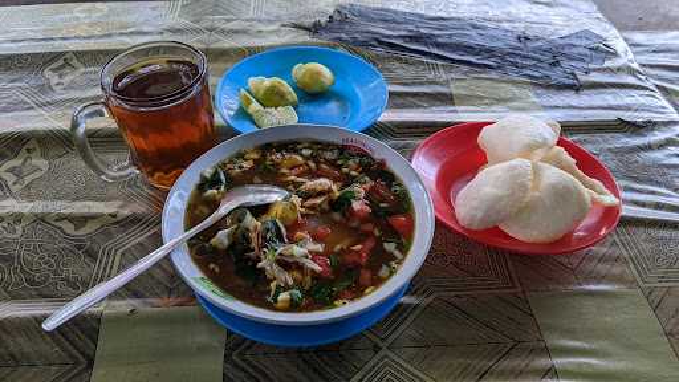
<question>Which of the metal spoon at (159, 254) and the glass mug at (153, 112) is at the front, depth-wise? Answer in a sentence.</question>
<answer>In the comparison between the metal spoon at (159, 254) and the glass mug at (153, 112), the closer to the camera is the metal spoon.</answer>
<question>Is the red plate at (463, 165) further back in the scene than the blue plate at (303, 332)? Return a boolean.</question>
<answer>true</answer>
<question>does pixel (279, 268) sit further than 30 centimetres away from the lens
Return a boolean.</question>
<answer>true</answer>
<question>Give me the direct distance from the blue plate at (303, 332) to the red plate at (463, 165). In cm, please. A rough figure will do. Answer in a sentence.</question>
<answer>The distance of the blue plate at (303, 332) from the red plate at (463, 165) is about 22 centimetres.</answer>
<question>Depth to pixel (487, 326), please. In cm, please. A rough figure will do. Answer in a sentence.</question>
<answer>Along the camera's viewing axis, pixel (487, 326) is 52 centimetres out.</answer>
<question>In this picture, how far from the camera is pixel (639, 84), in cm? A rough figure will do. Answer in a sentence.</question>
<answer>Pixel (639, 84) has a depth from the camera of 76 centimetres.</answer>
